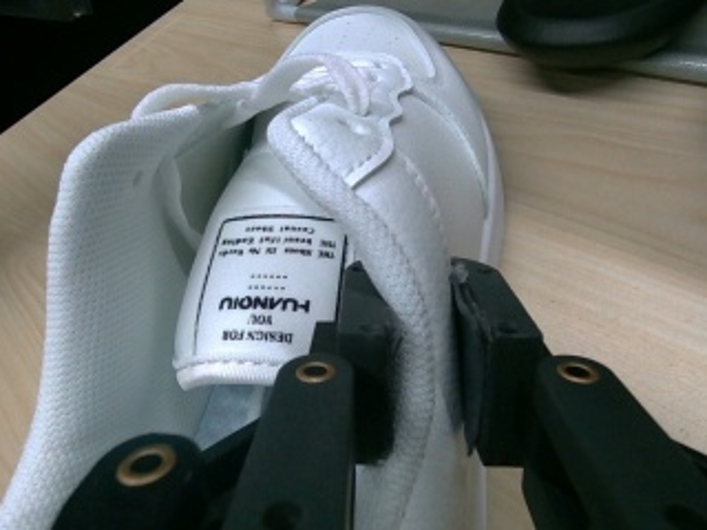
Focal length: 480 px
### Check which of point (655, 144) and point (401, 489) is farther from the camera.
point (655, 144)

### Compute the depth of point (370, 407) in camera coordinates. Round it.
3 in

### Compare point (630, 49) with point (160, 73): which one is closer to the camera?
point (630, 49)

